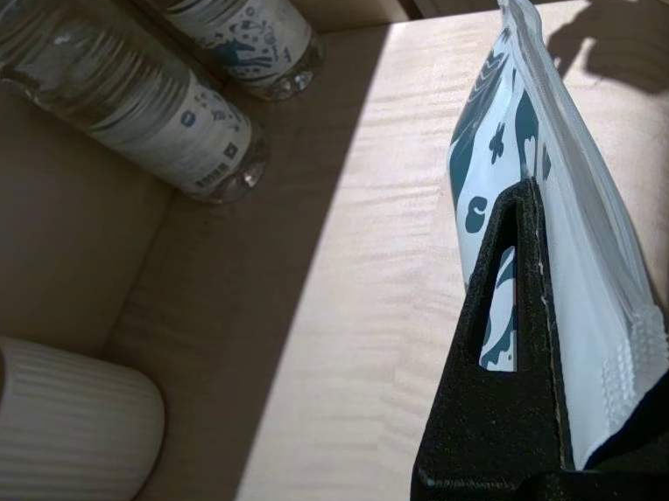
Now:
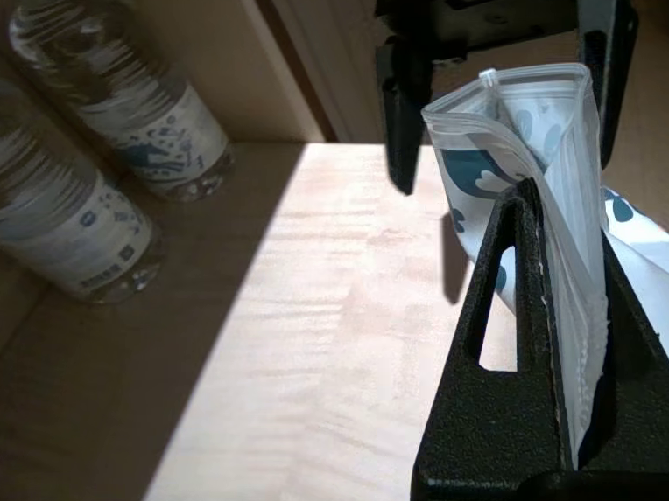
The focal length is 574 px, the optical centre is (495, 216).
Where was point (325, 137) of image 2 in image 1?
[409, 15]
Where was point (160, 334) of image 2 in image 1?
[273, 227]
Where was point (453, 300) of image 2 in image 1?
hidden
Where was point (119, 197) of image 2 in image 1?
[215, 96]
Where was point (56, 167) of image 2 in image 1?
[147, 68]
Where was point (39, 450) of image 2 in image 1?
[187, 335]
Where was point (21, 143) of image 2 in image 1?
[113, 47]
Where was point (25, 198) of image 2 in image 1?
[128, 102]
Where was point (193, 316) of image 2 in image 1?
[300, 209]
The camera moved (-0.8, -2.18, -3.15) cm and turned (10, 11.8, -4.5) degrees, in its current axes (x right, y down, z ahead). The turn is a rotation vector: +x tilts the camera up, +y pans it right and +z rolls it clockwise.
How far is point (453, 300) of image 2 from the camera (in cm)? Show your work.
Same point in image 1: hidden, so can't triangulate
Depth by eye ≈ 36.5 cm
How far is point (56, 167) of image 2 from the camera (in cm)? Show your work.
Same point in image 1: (147, 68)
Lens distortion: too large to triangulate
Depth by eye ≈ 33.1 cm
